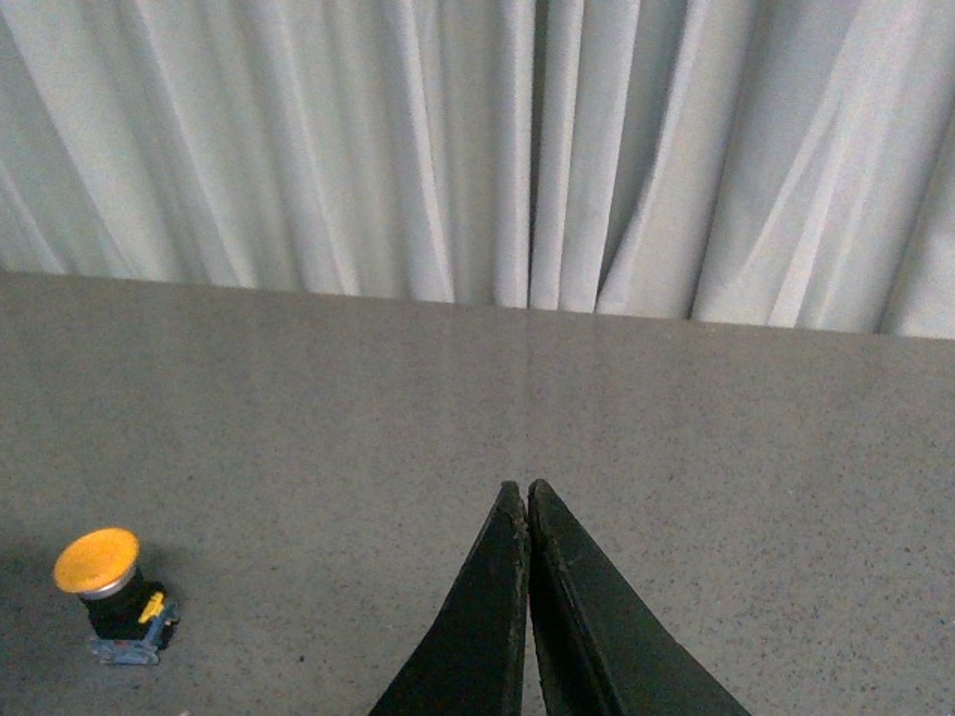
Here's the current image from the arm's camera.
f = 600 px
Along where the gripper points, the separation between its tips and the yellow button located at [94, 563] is 13.1 cm.
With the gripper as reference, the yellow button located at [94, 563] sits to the left.
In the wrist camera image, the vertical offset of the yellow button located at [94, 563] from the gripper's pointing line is 16.6 cm down.
